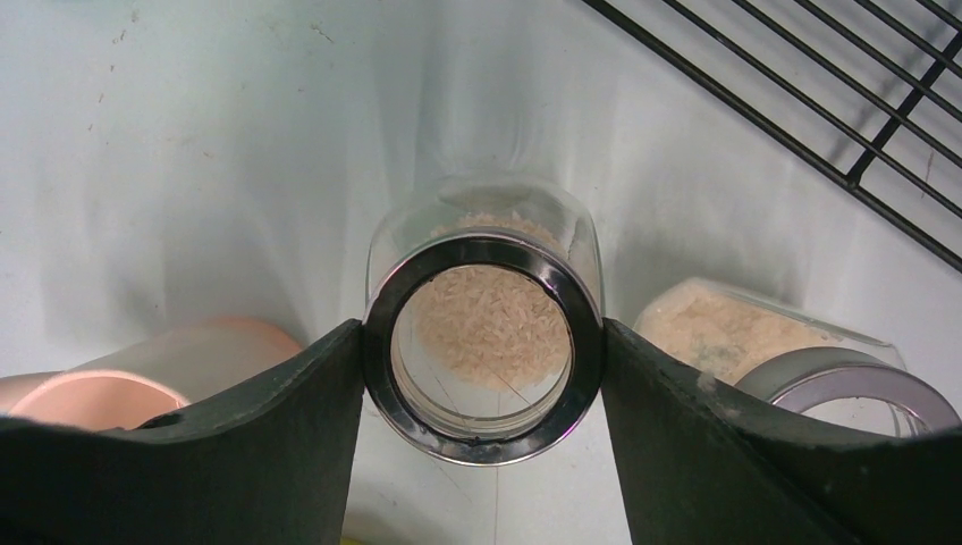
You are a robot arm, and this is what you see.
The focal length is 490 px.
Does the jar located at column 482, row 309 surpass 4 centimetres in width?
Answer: Yes.
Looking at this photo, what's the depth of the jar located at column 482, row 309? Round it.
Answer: Roughly 16 centimetres.
